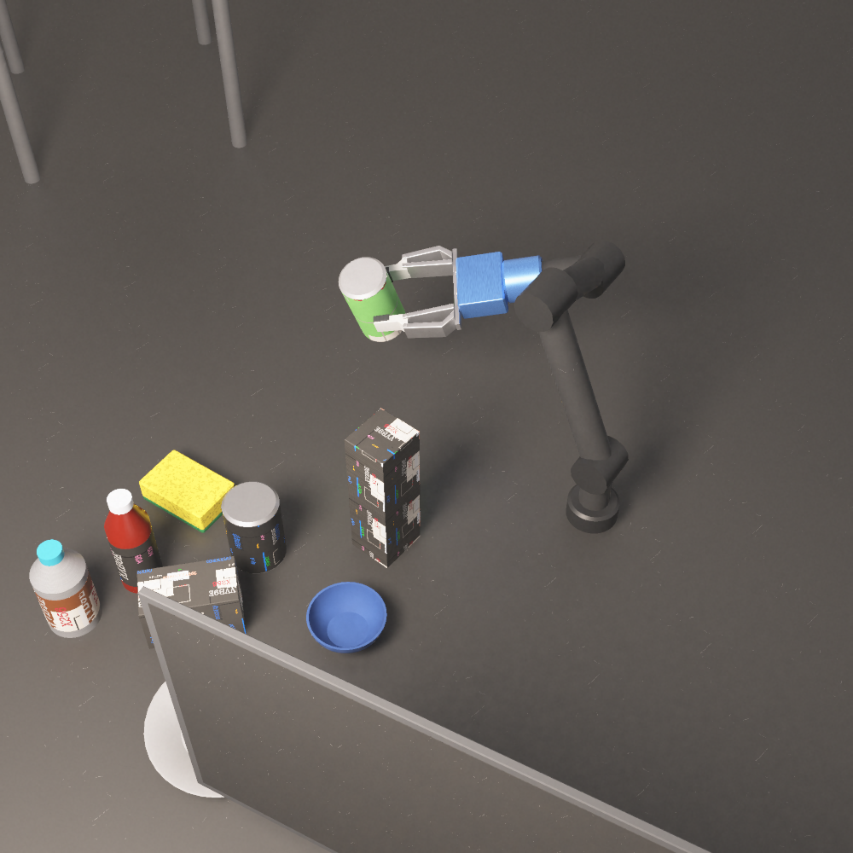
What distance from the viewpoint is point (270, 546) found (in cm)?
155.1

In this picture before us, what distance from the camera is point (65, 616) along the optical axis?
1.484 metres

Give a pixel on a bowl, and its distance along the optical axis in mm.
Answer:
[346, 617], 1537 mm

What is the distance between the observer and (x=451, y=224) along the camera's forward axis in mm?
2080

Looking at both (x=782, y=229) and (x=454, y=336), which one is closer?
(x=454, y=336)

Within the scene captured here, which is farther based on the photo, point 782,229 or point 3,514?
point 782,229

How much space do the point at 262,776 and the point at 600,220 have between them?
49.48 inches

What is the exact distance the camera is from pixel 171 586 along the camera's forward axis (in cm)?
148.0

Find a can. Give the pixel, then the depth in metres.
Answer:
(370, 295), 1.569 metres

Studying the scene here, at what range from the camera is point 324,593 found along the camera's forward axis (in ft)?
5.010

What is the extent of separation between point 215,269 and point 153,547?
0.631 m

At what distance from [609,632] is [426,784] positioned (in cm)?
59.8

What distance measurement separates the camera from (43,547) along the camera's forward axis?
1441 millimetres

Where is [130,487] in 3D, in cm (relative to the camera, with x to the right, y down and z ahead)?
(-41.8, 8.6, 168.6)

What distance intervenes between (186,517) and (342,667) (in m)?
0.315

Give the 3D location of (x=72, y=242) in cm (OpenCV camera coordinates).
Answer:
(-60.5, -31.4, 204.8)

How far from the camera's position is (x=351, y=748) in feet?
3.279

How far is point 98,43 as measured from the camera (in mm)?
2481

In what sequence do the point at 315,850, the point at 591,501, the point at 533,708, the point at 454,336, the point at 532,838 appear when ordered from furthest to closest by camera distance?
the point at 454,336
the point at 591,501
the point at 533,708
the point at 315,850
the point at 532,838
